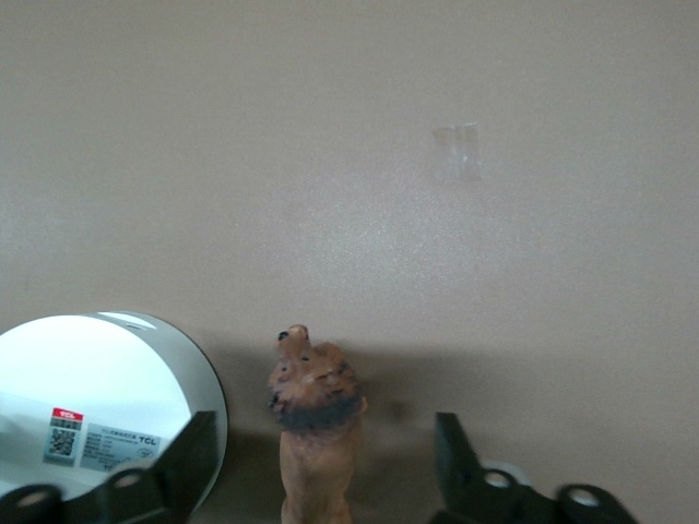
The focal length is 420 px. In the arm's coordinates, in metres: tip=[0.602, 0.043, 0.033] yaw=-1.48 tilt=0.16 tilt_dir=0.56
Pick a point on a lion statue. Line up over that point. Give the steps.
Lion statue: at (318, 438)
Going straight down, the gripper lands at: (326, 426)
Offset right in the picture ≈ 0.000 m
Offset up in the picture ≈ 0.003 m
Picture right, in the arm's axes = (cos(yaw), sin(yaw)) = (cos(-1.48), sin(-1.48)) = (0.091, -0.996)
Picture up, in the arm's axes = (-sin(yaw), cos(yaw)) = (0.996, 0.091)
Move = offset right * picture right + offset up * picture up = 0.000 * (0.091, -0.996) + 0.003 * (0.996, 0.091) = (0.003, 0.000) m
Target = tip + move = (0.602, 0.043) + (0.003, 0.000) = (0.605, 0.043) m
Length of the move = sqrt(0.003^2 + 0.000^2) = 0.003 m
Lined up before the move (within 0.02 m)? 0.003 < 0.02, so yes
